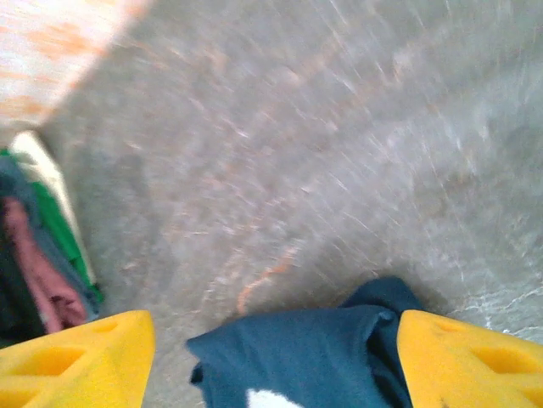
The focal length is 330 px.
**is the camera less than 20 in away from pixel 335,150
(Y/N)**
Y.

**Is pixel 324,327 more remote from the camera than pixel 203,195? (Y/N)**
N.

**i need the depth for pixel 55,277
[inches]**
15.1 in.

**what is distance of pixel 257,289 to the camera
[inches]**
10.6 in.

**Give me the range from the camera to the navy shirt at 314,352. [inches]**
7.5 in.

